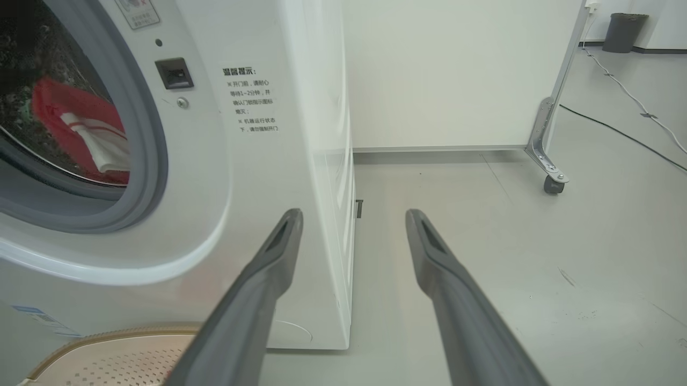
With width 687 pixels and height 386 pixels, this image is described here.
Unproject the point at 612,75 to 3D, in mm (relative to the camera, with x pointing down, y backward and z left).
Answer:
(-883, -1593, -1757)

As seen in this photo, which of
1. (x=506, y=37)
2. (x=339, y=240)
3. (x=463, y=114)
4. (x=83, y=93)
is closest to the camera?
(x=83, y=93)

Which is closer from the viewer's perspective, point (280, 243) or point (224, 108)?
point (280, 243)

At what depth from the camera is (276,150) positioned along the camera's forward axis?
0.207 metres

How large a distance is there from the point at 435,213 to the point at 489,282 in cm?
23.9

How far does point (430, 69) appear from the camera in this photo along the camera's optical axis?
2.300 feet

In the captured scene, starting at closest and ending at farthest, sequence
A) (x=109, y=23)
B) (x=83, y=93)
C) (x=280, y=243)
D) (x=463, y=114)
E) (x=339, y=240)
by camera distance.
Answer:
(x=280, y=243), (x=109, y=23), (x=83, y=93), (x=339, y=240), (x=463, y=114)

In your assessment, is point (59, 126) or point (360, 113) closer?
point (59, 126)

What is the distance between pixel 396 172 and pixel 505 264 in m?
0.450

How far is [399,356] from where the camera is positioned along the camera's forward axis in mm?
454

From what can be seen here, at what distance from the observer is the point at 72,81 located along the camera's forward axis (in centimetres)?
22.5

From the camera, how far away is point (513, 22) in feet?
2.028

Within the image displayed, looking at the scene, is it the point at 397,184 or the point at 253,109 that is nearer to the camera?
the point at 253,109

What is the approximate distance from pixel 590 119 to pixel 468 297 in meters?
1.581

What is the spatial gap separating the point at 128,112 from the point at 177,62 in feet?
0.214

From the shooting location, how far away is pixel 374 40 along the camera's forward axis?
2.187ft

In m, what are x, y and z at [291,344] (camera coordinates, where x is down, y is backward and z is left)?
(0.222, -0.433, 0.084)

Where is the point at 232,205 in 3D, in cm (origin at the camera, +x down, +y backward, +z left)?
(-0.6, -24.3, 10.2)

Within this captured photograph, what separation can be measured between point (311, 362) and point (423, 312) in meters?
0.232

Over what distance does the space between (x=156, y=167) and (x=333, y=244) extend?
193 millimetres

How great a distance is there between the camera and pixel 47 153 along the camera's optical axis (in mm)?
282

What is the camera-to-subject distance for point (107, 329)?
1.408ft

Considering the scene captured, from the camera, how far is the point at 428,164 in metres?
0.934
